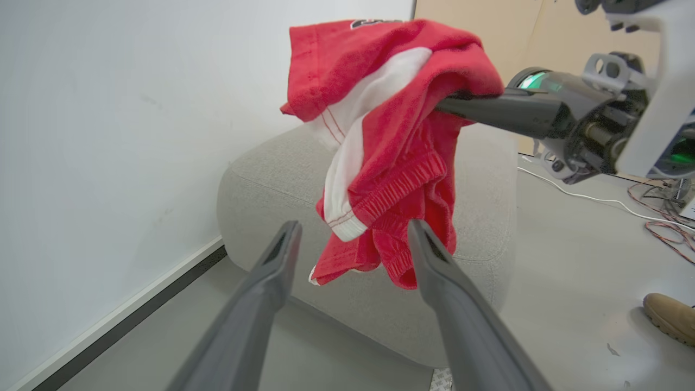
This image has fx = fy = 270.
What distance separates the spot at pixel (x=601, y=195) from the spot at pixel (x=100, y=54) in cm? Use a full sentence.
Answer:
Measured point to point, the spot at pixel (x=601, y=195) and the spot at pixel (x=100, y=54) are 161.1 centimeters apart.
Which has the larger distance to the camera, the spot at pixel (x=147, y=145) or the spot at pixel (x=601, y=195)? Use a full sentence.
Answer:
Between the spot at pixel (x=601, y=195) and the spot at pixel (x=147, y=145), the one that lies farther from the camera is the spot at pixel (x=601, y=195).
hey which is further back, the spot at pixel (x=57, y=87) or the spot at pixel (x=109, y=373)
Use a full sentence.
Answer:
Of the spot at pixel (x=57, y=87) and the spot at pixel (x=109, y=373), the more remote from the camera is the spot at pixel (x=109, y=373).
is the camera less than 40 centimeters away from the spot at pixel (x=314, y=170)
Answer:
no
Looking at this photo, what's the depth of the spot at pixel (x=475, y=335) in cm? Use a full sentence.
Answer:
Seen from the camera, the spot at pixel (x=475, y=335) lies at a depth of 6.3 centimeters.
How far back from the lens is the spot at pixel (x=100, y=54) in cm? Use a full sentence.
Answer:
Along the camera's viewing axis, the spot at pixel (x=100, y=54) is 38.4 centimeters out.
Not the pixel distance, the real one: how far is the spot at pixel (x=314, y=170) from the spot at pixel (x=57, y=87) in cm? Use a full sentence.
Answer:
Taking depth into account, the spot at pixel (x=314, y=170) and the spot at pixel (x=57, y=87) are 38.9 centimeters apart.
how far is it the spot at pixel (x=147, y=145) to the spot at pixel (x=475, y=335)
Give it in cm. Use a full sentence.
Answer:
The direct distance between the spot at pixel (x=147, y=145) and the spot at pixel (x=475, y=335) works out to 60.6 centimeters.
